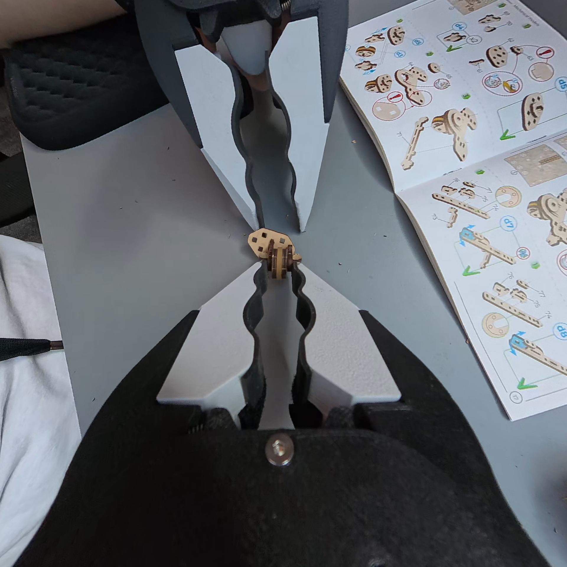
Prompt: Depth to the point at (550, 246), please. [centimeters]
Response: ~14.6 centimetres

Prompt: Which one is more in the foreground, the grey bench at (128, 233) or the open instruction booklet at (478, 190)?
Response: the open instruction booklet

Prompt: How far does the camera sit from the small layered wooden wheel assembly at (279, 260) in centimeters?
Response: ~14.1 centimetres

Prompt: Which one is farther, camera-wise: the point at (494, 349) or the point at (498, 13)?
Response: the point at (498, 13)

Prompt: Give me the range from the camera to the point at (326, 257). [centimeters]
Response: ~16.6 centimetres

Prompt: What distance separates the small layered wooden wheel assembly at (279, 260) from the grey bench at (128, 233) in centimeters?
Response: ~13.1 centimetres

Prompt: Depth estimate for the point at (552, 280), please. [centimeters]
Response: ~14.4 centimetres

